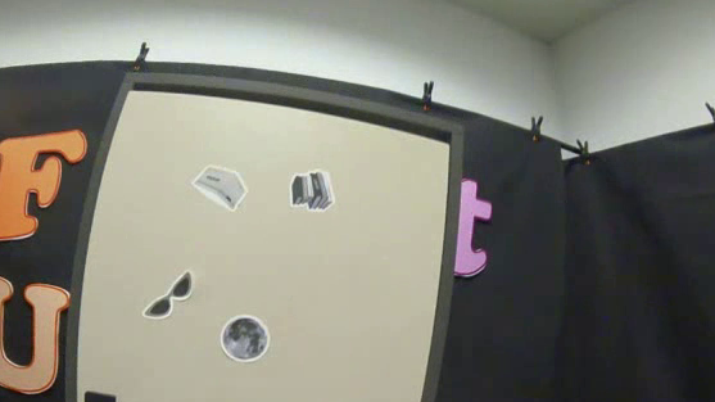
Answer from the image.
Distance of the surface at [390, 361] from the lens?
34.7 centimeters
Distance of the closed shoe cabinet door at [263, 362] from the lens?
31.7 centimeters
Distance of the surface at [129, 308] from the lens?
29.9 centimeters
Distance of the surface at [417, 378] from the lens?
34.9 centimeters
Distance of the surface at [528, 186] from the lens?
115.2 centimeters
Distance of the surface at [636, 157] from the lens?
93.1 centimeters
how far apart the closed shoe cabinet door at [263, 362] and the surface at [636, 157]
106.4 centimeters
